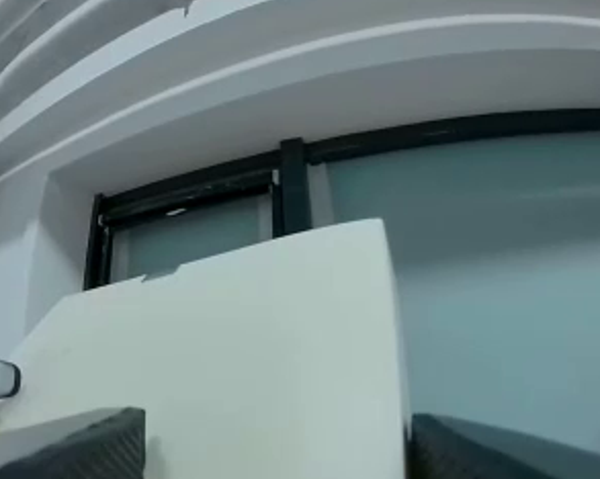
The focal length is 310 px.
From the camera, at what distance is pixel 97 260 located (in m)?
1.161

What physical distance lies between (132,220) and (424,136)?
3.784ft

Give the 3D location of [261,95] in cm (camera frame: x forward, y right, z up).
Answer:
(82.9, -10.5, 40.7)

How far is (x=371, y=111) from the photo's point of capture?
936 mm

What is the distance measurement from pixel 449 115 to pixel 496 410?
3.017 ft

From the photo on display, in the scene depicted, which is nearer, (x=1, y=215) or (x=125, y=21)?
(x=125, y=21)

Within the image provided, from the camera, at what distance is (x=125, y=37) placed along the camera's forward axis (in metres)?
0.894

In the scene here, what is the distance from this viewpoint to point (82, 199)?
116.9 cm

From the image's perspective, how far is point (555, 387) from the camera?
2.302ft

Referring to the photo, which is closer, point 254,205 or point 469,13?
point 469,13

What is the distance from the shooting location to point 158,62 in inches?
35.50

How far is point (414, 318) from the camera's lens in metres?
0.873

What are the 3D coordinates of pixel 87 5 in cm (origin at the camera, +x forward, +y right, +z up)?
(66.4, -59.5, 69.2)

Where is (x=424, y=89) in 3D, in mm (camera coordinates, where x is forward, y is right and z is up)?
(841, 367, 442)

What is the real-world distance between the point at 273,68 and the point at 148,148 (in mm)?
505

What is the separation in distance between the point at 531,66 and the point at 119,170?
143.0cm

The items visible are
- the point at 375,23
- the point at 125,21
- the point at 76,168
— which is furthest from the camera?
the point at 76,168

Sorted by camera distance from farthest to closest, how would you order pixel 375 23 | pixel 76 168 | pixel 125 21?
pixel 76 168
pixel 375 23
pixel 125 21

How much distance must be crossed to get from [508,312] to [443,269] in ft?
0.766

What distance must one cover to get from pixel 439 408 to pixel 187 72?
1.308 meters

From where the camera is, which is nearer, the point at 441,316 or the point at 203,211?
the point at 441,316

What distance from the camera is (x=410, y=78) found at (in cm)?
80.1

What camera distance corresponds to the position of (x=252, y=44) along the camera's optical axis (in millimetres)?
886
